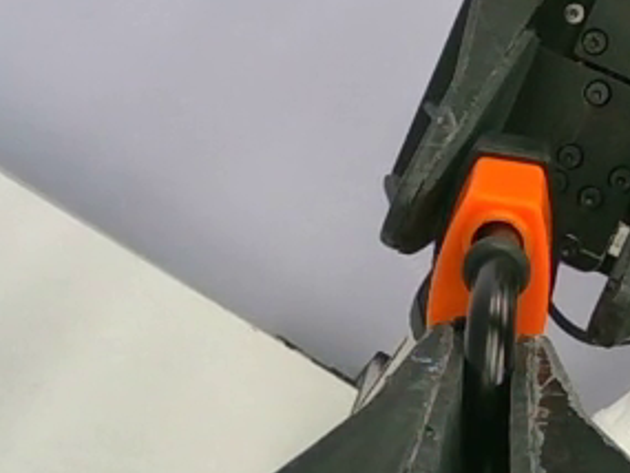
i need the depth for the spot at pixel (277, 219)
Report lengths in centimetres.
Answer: 89.8 centimetres
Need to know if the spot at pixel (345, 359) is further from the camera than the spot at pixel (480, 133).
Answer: yes
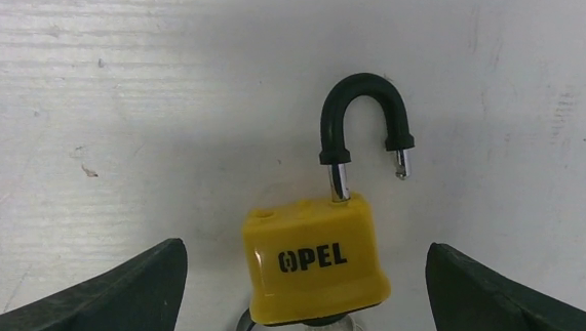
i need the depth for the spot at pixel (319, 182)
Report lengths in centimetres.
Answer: 16.5 centimetres
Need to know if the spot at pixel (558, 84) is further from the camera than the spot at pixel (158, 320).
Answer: yes
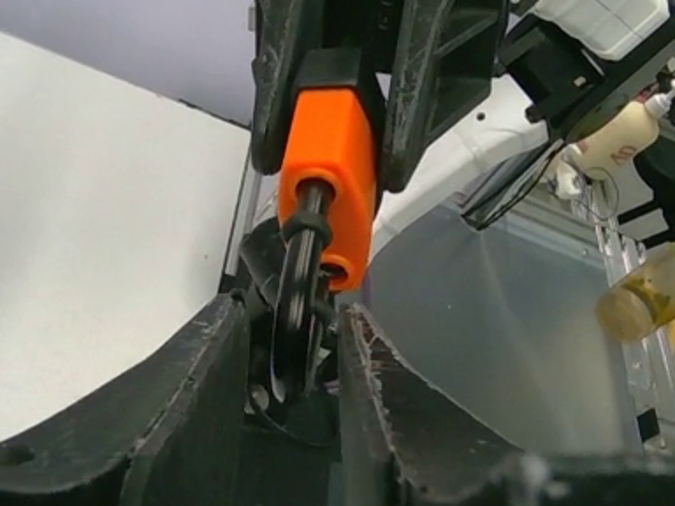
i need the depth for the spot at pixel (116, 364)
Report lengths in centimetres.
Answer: 63.3 centimetres
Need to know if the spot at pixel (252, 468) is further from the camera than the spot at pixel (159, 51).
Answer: no
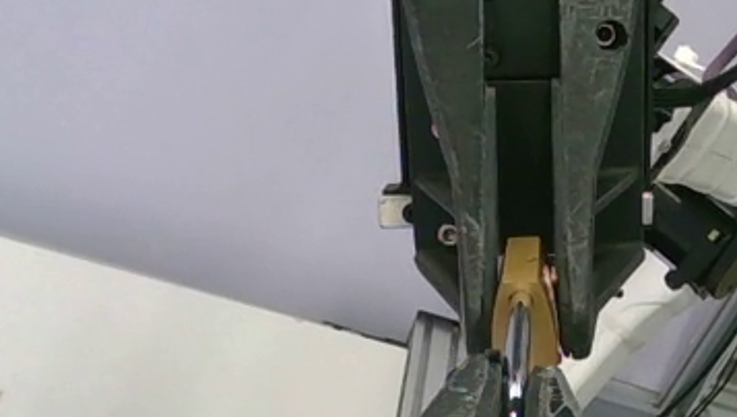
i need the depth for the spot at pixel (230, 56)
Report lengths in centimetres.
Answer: 83.2 centimetres
